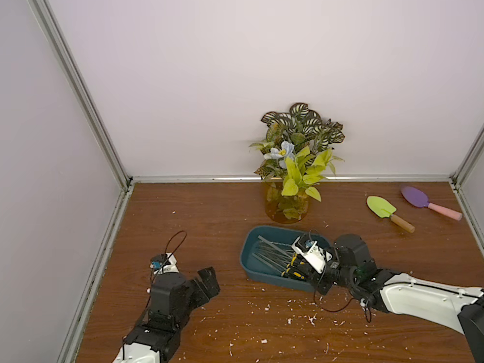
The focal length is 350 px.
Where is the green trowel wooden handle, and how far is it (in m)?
(384, 209), 1.153 m
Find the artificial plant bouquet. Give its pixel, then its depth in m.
(298, 144), 1.060 m
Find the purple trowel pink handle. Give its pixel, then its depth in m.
(412, 195), 1.190 m
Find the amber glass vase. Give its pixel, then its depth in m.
(288, 210), 1.120 m
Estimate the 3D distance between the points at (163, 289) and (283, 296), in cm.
39.8
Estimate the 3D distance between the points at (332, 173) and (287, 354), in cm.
50.2
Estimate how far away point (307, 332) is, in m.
0.900
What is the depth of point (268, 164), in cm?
104.8
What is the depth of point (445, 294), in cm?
54.8
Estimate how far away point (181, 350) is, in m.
0.875
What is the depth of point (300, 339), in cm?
88.6
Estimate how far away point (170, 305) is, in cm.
65.3
